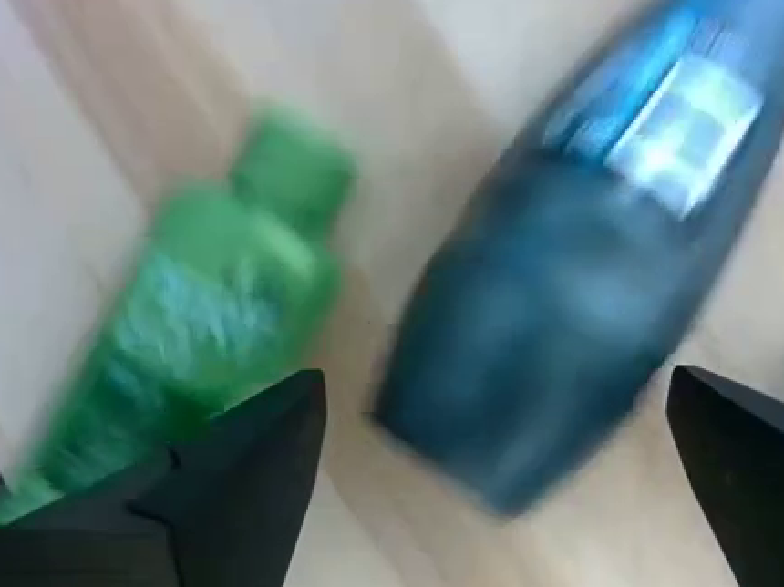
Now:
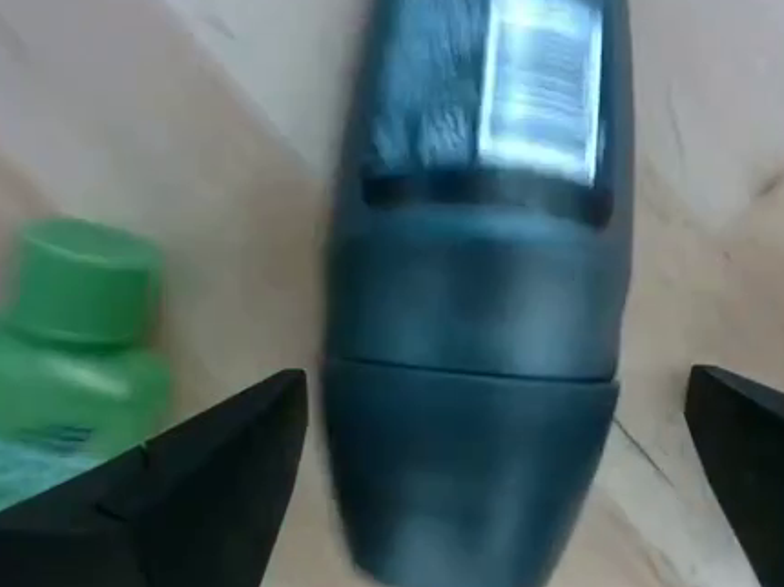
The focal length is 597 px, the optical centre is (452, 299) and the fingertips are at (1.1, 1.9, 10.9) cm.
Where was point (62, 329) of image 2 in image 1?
[273, 198]
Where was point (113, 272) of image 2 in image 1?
[322, 165]
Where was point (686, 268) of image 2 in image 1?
out of view
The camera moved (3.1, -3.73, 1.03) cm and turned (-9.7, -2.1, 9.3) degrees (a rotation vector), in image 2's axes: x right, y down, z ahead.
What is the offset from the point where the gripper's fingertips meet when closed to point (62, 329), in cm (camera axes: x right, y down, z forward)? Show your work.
Match in image 1: (273, 198)
Lens distortion: small
Without the rotation = (273, 198) rotated by (9.7, 2.1, -9.3) degrees = (267, 122)
Parallax in y = 122 - 329 = -207 px
Pixels from centre = 122 - 299 = -177 px
Depth = (focal length * move down - pixels from centre * move ahead) / parallax = (597 * (-3.73) - (-177) * 1.03) / (-207) = (-2226.81 - (-182.31)) / (-207) = -2044.5 / (-207) = 9.9 cm
Right of the camera = (x - centre x) * depth / focal length = (62 - 452) * 9.9 / 597 = -6.5 cm
Down from the camera = (y - centre y) * depth / focal length = (329 - 299) * 9.9 / 597 = 0.5 cm
Offset = (right, down, depth) - fingertips = (-6.5, 0.5, 9.9) - (1.1, 1.9, 10.9) = (-7.6, -1.4, -1.0) cm
Between the fingers? no
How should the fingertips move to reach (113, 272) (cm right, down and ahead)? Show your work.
Match in image 1: (322, 165)
Lens distortion: small
Without the rotation = (322, 165) rotated by (9.7, 2.1, -9.3) degrees = (309, 78)
Parallax in x = 309 - 113 = 196 px
Pixels from centre = 309 - 452 = -143 px
Depth = (focal length * move right - pixels from centre * move ahead) / parallax = (597 * 3.1 - (-143) * 1.03) / 196 = (1850.7 - (-147.29)) / 196 = 1997.99 / 196 = 10.2 cm
Right of the camera = (x - centre x) * depth / focal length = (113 - 452) * 10.2 / 597 = -5.8 cm
Down from the camera = (y - centre y) * depth / focal length = (272 - 299) * 10.2 / 597 = -0.5 cm
Offset = (right, down, depth) - fingertips = (-5.8, -0.5, 10.2) - (1.1, 1.9, 10.9) = (-6.9, -2.4, -0.7) cm
Between the fingers? no
